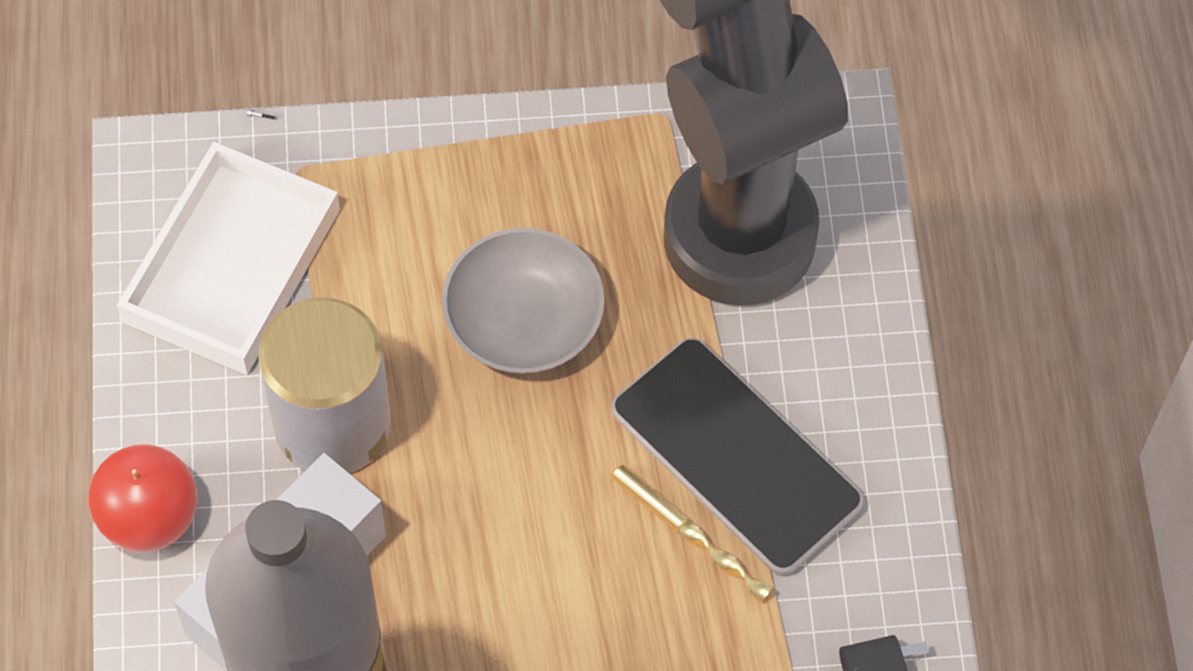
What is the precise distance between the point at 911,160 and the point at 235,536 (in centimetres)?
136.7

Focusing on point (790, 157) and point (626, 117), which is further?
point (626, 117)

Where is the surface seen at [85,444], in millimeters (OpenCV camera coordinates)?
(-467, 100, 2586)

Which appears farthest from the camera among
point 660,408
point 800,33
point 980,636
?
point 980,636

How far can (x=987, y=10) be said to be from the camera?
2806mm

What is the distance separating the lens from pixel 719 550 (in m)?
1.750

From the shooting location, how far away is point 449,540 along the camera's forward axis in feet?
5.771

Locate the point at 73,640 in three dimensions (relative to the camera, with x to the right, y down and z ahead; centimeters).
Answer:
(-46.3, 27.0, 250.3)

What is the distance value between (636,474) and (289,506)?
0.384 m

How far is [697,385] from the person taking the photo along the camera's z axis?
179.9 centimetres

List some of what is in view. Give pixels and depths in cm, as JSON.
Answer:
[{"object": "can", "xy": [325, 383], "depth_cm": 168.4}, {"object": "bowl", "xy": [522, 300], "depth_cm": 182.9}]

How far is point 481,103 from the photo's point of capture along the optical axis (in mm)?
1902

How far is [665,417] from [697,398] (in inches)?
0.96

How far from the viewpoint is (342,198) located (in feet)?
6.118

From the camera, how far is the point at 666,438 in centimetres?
178.2

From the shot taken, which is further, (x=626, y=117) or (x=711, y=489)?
(x=626, y=117)

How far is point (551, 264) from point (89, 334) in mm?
918

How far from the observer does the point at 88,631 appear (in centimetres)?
250.7
